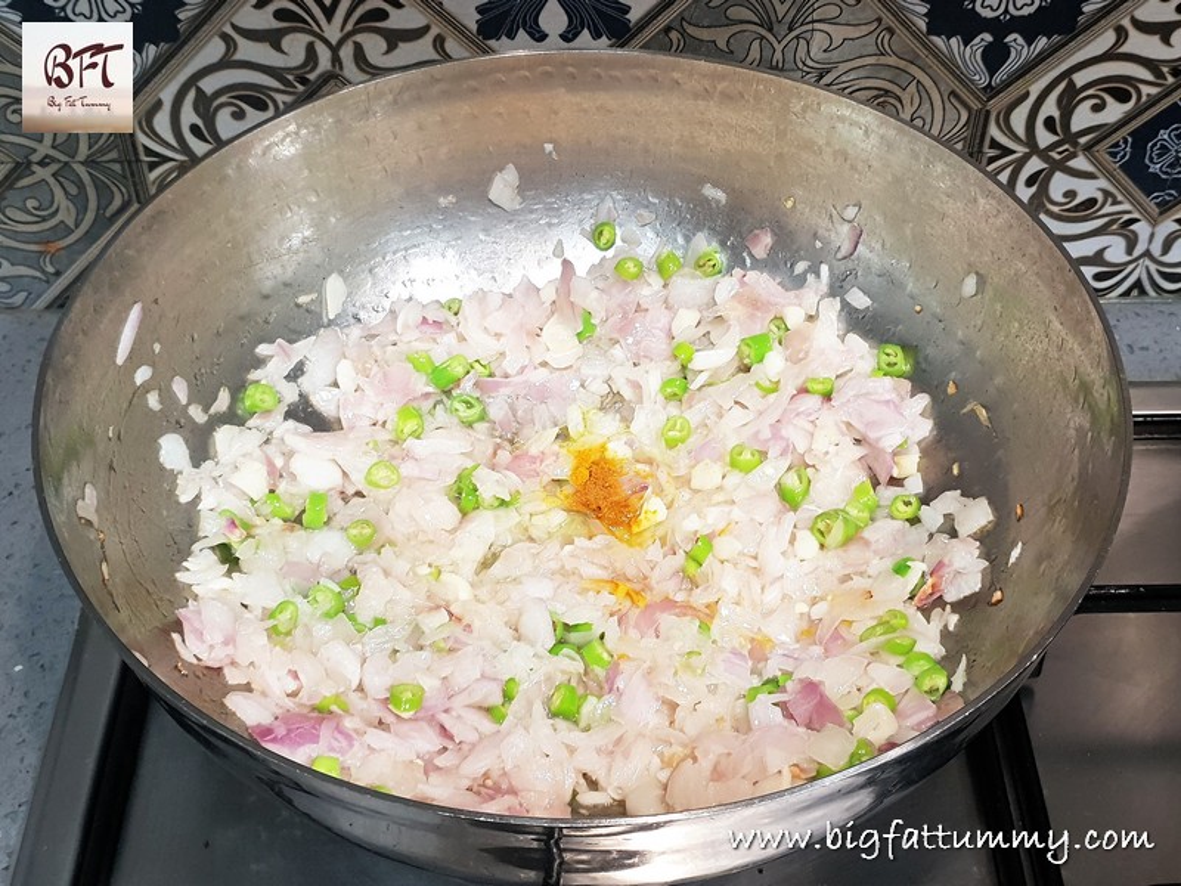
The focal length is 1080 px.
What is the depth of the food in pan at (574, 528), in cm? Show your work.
Opposite edges: (183, 502), (985, 502)
Real size ≈ 25.1 cm
Apparent size = 985 − 183 = 802 px
Distance = focal length × real size ÷ apparent size = 1080 × 25.1 ÷ 802 = 33.8 cm
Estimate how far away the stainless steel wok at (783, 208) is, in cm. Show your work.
Opposite edges: (34, 469), (1129, 469)
Real size ≈ 36.3 cm
Apparent size = 1129 − 34 = 1095 px
Distance = focal length × real size ÷ apparent size = 1080 × 36.3 ÷ 1095 = 35.8 cm
